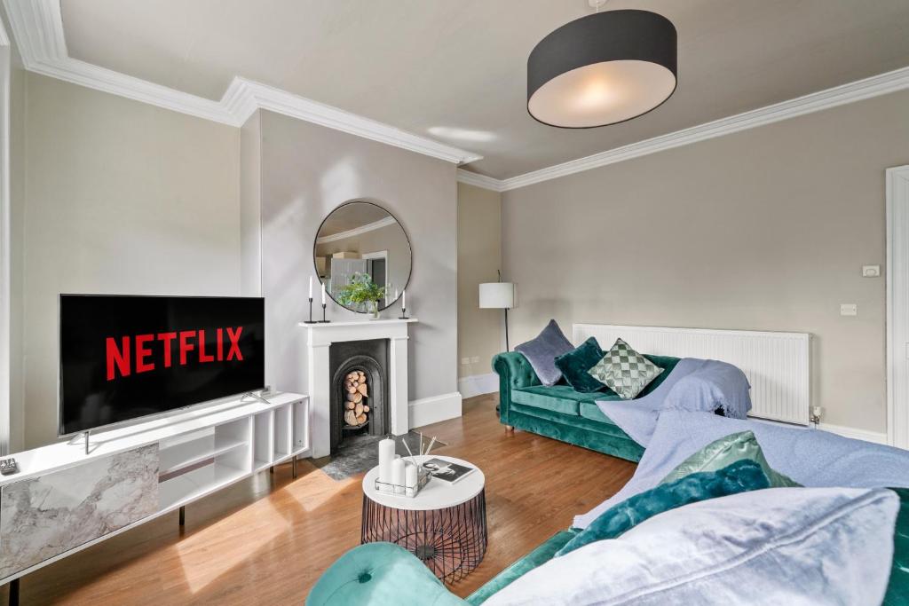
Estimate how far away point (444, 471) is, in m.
2.090
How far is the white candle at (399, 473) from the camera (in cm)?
190.0
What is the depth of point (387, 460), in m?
1.975
